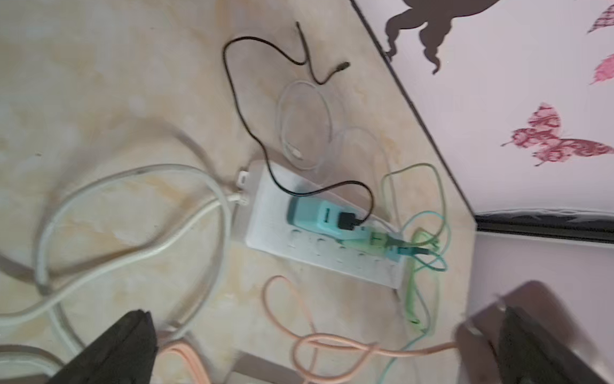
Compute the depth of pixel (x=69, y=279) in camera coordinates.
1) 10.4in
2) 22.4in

1) 10.4in

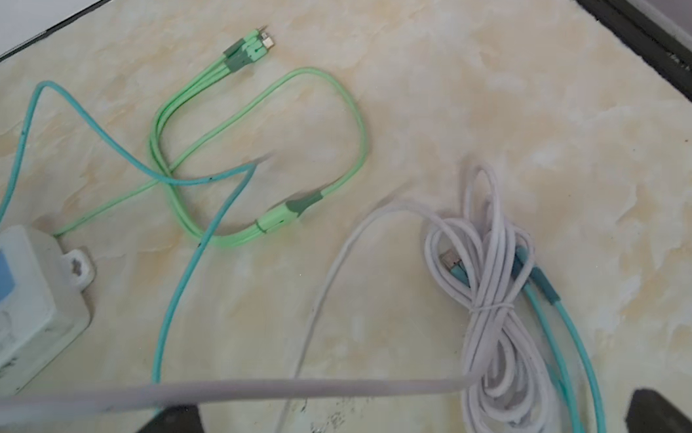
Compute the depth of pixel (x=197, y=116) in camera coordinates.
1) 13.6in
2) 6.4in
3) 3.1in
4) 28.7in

1) 13.6in

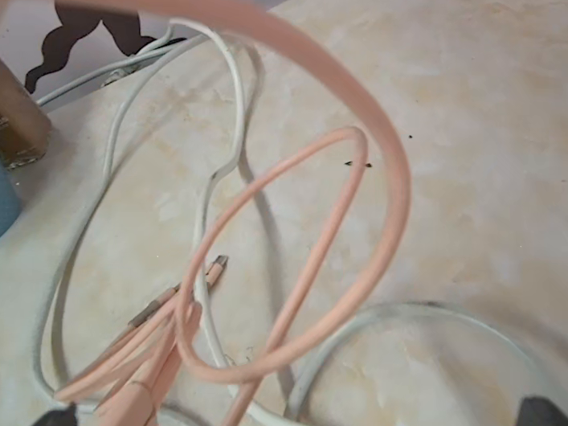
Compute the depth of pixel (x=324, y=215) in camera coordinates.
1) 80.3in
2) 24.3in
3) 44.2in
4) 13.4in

4) 13.4in

